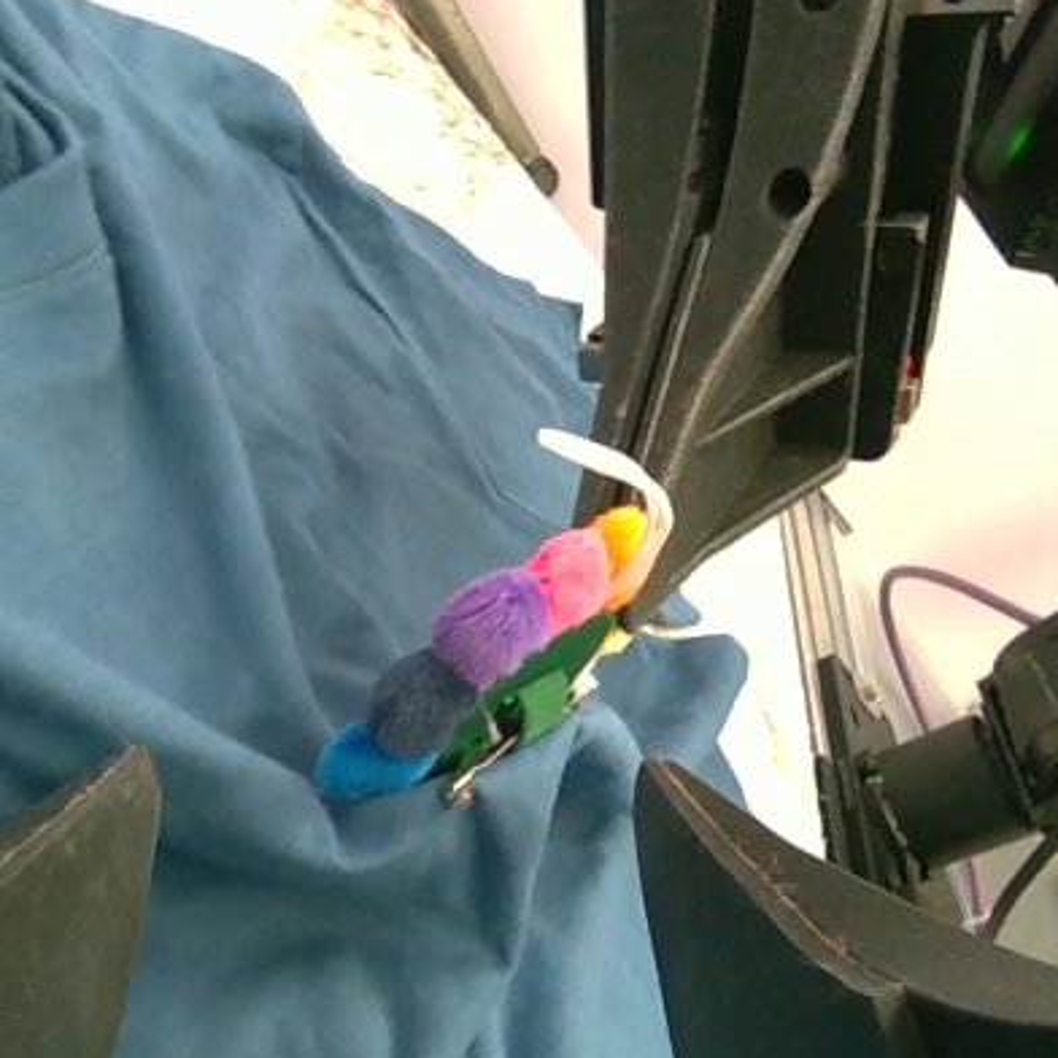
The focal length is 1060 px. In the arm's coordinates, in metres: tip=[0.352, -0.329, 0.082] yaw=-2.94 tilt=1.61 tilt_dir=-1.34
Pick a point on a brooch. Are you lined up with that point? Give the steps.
Brooch: pixel (497, 651)
Where the gripper would land, going straight down: (156, 928)
Error right in the image ≈ 0.005 m
Error up in the image ≈ 0.017 m
Image right, in the arm's axes = (cos(yaw), sin(yaw)) = (cos(-2.94), sin(-2.94)) = (-0.980, -0.200)
Image up, in the arm's axes = (-sin(yaw), cos(yaw)) = (0.200, -0.980)
Move = error right · image right + error up · image up = 0.005 · (-0.980, -0.200) + 0.017 · (0.200, -0.980) = (-0.001, -0.018) m
New position = tip + move = (0.352, -0.329) + (-0.001, -0.018) = (0.351, -0.347) m
Length of the move = √((-0.001)² + (-0.018)²) = 0.018 m
Lined up (within 0.02 m)? 0.018 < 0.02, so yes
